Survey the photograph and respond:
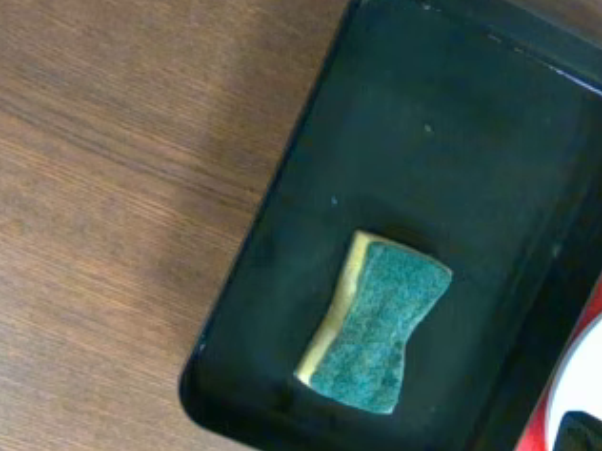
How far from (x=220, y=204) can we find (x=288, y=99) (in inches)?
2.83

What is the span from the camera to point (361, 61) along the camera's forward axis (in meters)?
0.358

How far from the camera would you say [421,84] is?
0.364 m

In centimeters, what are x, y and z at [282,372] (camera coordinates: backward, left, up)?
(-36.5, 1.1, -8.7)

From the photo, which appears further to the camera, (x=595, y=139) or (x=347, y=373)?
(x=595, y=139)

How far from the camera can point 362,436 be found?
375 millimetres

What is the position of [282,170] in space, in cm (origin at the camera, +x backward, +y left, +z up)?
(-35.4, 1.1, 3.1)

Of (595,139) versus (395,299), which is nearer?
(395,299)

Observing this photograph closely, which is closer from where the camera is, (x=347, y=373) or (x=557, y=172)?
(x=347, y=373)

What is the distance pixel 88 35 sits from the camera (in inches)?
13.30

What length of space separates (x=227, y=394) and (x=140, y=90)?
184mm

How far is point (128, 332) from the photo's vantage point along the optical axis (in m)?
0.353

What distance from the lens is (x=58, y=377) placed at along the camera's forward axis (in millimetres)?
350

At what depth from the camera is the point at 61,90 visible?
0.338m

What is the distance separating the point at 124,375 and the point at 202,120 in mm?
155

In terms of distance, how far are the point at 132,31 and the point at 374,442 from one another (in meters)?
0.279

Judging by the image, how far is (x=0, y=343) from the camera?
0.343 m

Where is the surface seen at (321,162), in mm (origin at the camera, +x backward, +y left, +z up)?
(-359, -11, 36)

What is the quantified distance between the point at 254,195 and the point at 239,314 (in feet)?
0.231

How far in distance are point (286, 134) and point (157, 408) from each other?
0.584 ft

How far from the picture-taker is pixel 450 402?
381 mm
